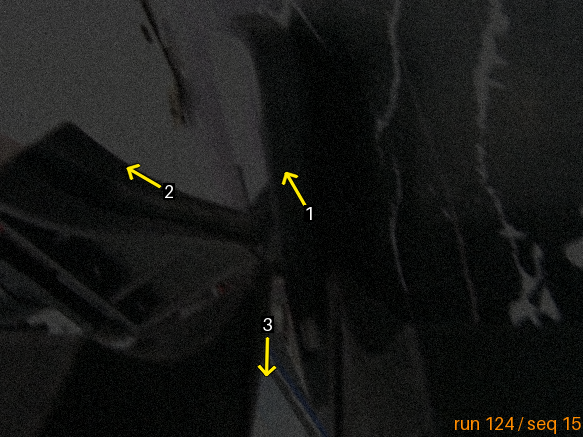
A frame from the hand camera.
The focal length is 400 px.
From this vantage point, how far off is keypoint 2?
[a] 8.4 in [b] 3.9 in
[a] 8.4 in
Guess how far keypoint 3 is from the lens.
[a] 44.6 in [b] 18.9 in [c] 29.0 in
[b] 18.9 in
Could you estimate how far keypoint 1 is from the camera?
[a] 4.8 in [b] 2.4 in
[a] 4.8 in
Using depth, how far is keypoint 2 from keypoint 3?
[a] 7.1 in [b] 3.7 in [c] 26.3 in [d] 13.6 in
[d] 13.6 in
